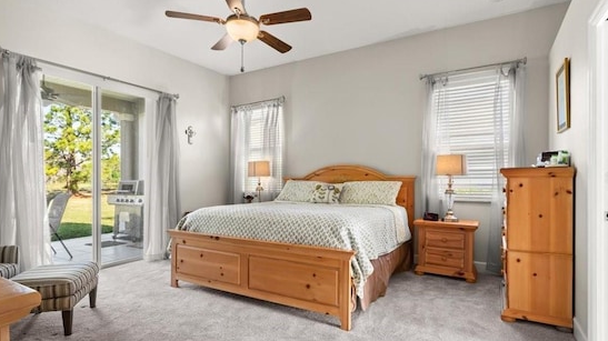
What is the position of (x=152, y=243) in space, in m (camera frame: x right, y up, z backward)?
(-2.06, -1.00, -4.59)

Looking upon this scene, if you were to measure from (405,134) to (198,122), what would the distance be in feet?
10.3

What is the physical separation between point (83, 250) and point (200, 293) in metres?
1.90

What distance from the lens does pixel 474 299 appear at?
2.99 metres

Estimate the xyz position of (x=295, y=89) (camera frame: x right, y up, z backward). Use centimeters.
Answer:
(-14, 126, -527)

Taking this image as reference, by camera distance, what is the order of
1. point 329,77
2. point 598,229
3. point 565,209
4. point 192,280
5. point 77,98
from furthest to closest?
point 329,77 > point 77,98 > point 192,280 > point 565,209 > point 598,229

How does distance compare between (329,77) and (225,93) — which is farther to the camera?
(225,93)

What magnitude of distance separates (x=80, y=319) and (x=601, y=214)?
362 centimetres

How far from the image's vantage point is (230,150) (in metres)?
5.85

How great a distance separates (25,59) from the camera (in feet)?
11.0

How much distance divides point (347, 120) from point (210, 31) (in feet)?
6.91

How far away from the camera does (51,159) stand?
3741 millimetres

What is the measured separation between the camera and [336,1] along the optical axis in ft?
11.5

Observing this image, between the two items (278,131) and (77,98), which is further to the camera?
(278,131)

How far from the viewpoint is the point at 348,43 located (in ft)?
15.0

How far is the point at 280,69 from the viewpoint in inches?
214

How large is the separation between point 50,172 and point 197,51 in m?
2.39

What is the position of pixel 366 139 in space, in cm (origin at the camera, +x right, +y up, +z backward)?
(85, 42, -462)

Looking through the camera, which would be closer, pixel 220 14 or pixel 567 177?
pixel 567 177

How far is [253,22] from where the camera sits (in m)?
2.84

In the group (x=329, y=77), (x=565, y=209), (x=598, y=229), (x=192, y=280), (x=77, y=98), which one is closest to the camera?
(x=598, y=229)

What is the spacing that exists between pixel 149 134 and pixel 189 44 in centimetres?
135

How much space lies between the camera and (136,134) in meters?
4.63
